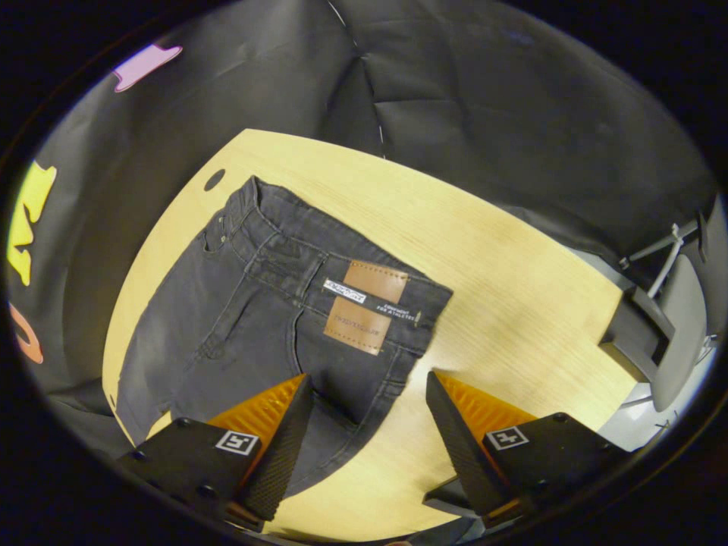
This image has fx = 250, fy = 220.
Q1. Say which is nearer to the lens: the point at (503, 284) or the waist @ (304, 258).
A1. The point at (503, 284).

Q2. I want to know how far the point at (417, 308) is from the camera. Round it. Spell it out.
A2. Sixteen centimetres.

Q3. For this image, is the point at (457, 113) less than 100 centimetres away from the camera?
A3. Yes.

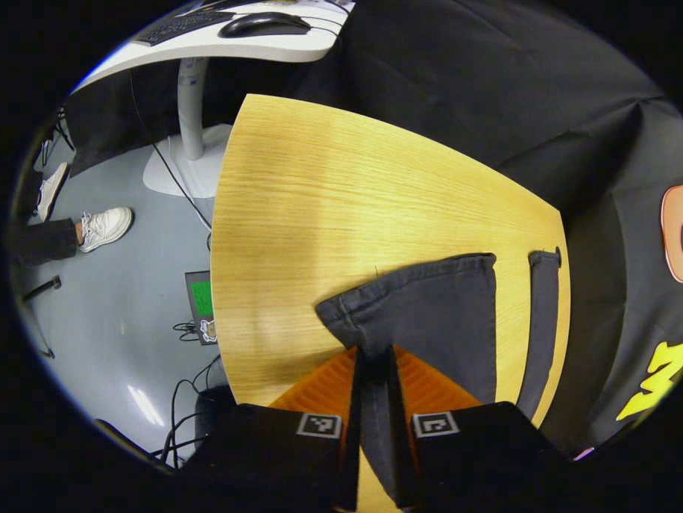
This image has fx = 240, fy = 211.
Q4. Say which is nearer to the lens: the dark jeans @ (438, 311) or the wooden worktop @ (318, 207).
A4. The wooden worktop.

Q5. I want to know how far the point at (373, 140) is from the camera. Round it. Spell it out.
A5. Seventeen centimetres.

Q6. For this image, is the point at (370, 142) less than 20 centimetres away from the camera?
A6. Yes.

